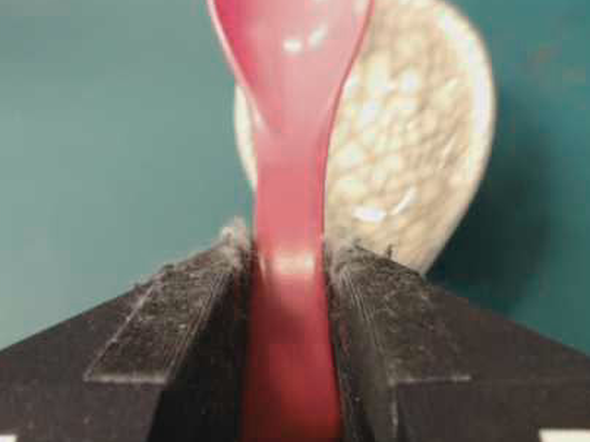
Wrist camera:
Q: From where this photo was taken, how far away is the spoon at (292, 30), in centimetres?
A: around 17 centimetres
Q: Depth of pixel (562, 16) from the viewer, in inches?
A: around 11 inches
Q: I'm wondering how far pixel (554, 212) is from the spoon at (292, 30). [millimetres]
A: around 112 millimetres
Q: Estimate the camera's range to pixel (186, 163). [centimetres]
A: around 28 centimetres
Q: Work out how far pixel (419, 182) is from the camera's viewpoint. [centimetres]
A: around 24 centimetres
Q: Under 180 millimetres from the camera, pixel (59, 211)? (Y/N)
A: N
